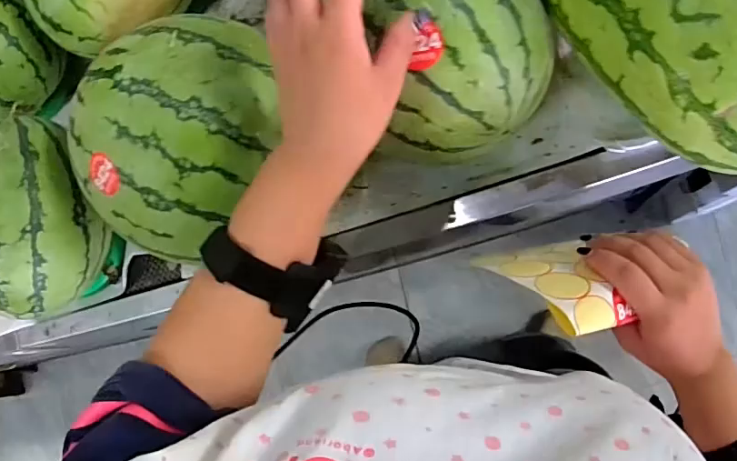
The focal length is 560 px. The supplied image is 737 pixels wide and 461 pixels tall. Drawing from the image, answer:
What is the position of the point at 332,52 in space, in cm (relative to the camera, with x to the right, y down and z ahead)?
(-1.8, -10.0, 30.2)

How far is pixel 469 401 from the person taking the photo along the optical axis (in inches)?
10.40

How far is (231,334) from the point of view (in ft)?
1.03

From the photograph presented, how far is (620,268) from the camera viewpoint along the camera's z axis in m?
0.33

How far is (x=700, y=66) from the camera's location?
0.28 meters

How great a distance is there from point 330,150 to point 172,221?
14.8 cm

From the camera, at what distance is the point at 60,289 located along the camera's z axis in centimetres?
47.5

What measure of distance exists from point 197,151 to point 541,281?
0.807ft

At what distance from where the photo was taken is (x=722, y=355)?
12.92 inches

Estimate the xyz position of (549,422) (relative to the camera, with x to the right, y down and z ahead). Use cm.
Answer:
(9.0, 9.2, 25.2)

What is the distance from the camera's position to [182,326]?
31.2cm

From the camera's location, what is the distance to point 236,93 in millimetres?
377

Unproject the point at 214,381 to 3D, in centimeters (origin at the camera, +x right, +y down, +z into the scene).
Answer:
(-8.9, 8.9, 31.3)

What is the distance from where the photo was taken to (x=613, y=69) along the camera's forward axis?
348mm
